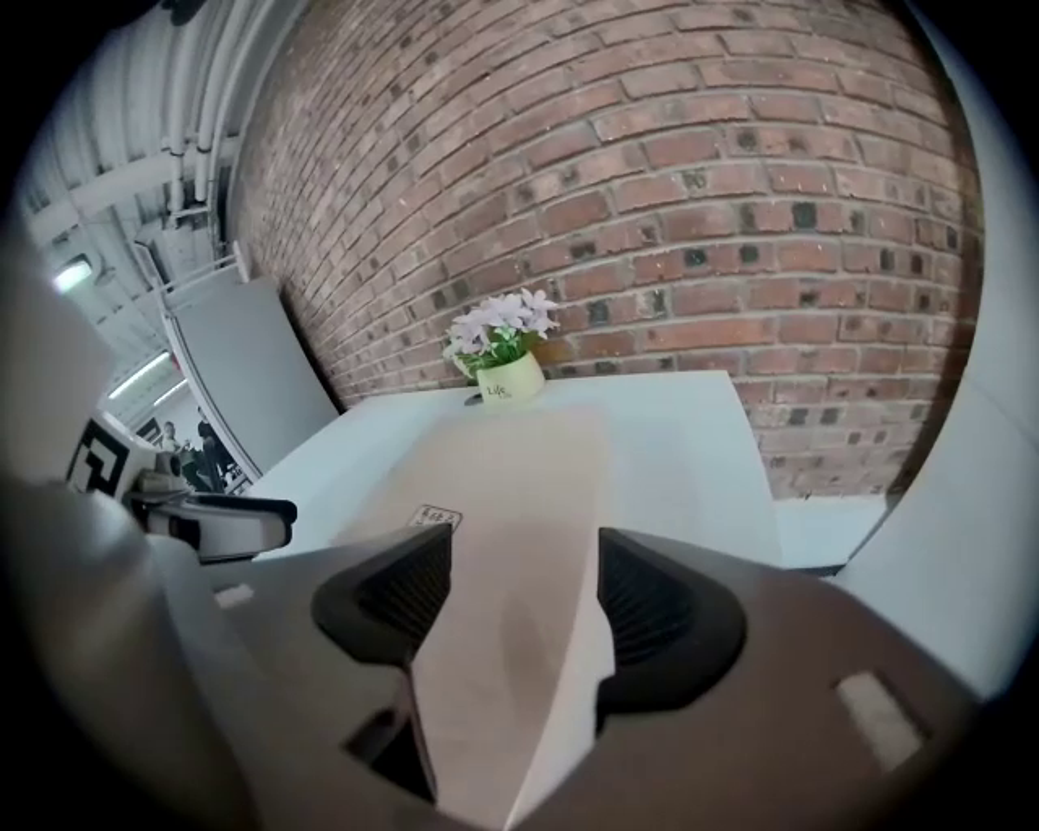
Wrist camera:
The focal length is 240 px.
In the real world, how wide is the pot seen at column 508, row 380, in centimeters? Roughly 7 centimeters.
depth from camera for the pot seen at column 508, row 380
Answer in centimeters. Roughly 43 centimeters.
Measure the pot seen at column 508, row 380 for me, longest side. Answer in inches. Roughly 5 inches.
